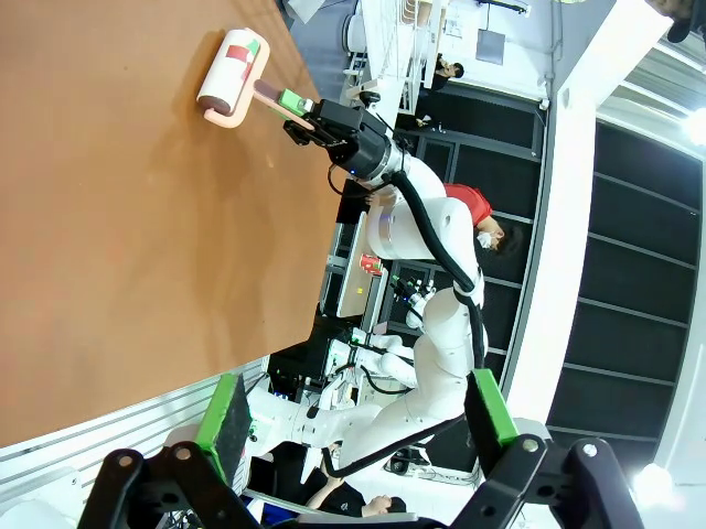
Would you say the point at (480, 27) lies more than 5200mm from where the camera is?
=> No.
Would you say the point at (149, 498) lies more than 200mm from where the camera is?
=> No.
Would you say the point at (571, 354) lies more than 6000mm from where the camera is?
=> No.
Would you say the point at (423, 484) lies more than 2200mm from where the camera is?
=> Yes.
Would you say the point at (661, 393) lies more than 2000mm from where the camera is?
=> Yes.
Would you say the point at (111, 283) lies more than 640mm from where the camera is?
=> No.
